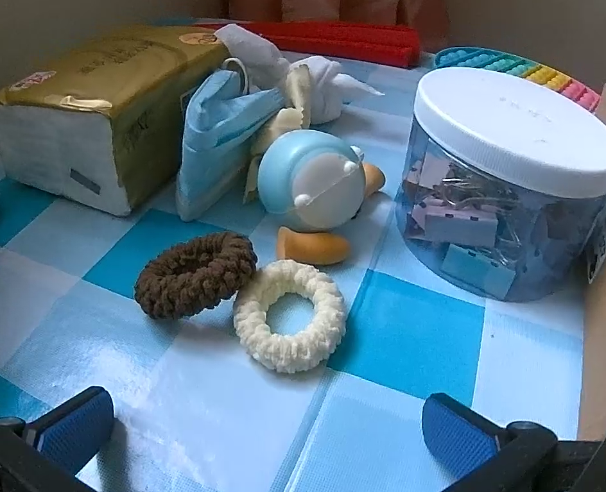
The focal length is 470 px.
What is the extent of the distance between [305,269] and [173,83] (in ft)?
0.388

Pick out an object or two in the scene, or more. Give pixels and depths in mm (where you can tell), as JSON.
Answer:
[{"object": "white lid", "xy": [519, 124], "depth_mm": 178}, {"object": "blue penguin toy", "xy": [312, 188], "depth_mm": 194}, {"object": "cream scrunchie", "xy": [289, 316], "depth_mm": 184}, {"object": "brown scrunchie", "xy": [196, 274]}, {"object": "gold tissue pack", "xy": [100, 101], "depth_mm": 195}]

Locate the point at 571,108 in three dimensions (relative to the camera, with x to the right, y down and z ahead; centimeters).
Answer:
(13.1, -6.9, 20.1)

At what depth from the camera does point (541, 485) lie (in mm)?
79

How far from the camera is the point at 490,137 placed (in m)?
0.166

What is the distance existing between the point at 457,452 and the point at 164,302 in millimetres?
108

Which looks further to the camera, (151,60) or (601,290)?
(151,60)

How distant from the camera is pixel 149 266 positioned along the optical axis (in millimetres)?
183

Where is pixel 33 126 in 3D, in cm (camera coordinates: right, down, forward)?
(-13.3, -6.3, 20.8)

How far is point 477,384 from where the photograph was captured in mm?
165

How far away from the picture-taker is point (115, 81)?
20.9 centimetres

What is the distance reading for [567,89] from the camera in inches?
16.39

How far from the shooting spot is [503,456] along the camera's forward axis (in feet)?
0.247

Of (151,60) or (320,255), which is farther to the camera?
(151,60)

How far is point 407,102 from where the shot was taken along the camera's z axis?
1.169 ft

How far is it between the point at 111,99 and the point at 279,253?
0.102 metres

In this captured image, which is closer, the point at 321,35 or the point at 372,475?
the point at 372,475

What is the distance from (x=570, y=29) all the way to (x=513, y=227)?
1.036 meters
